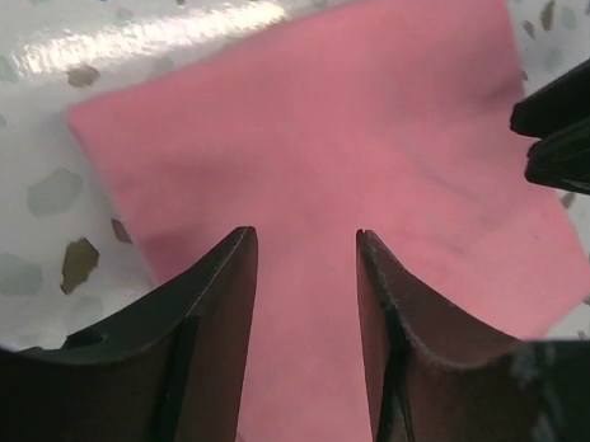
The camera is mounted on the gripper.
Operator: How far does the arm still need to advance before the fingertips are even with the pink cloth at (356, 114) (m)? Return JSON.
Robot: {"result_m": 0.078}
Operator: Relative to the TCP, is the pink cloth at (356, 114) off to the right? Return JSON.
Robot: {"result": true}
